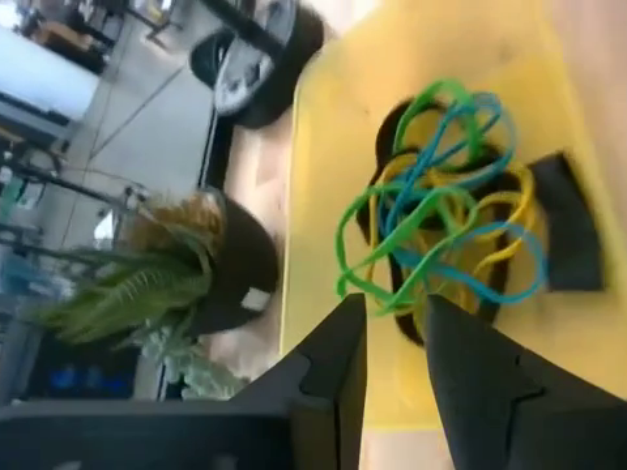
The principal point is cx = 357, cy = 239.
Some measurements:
- Find x, y, z, in cm, such that the small potted plant is at the fingertip point plus (x, y, z) along the camera axes x forward, y left, z up.
= (11.8, 10.5, -0.6)
